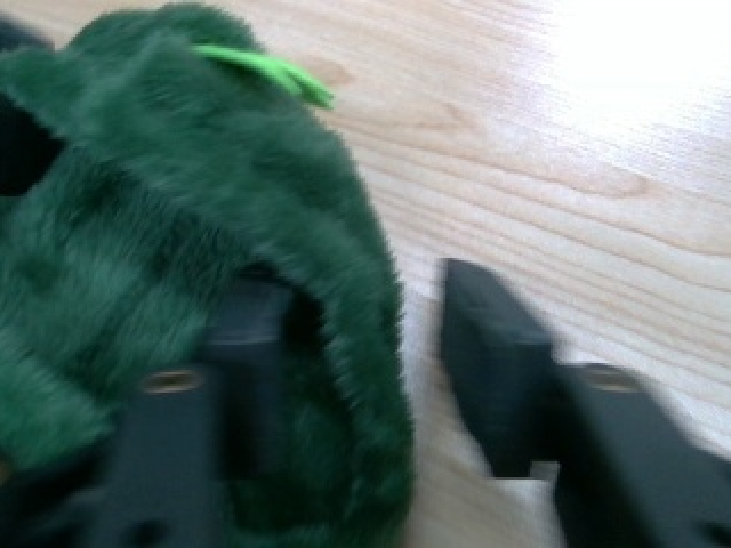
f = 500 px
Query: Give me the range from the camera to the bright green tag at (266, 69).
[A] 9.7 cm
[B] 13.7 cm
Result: A
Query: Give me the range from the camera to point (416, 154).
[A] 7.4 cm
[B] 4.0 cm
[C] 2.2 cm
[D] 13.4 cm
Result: D
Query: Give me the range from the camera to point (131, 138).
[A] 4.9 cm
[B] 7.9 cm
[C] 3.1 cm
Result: B
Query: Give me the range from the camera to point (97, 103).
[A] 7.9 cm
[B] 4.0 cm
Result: A
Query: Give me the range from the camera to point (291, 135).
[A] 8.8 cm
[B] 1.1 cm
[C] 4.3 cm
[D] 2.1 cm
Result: A
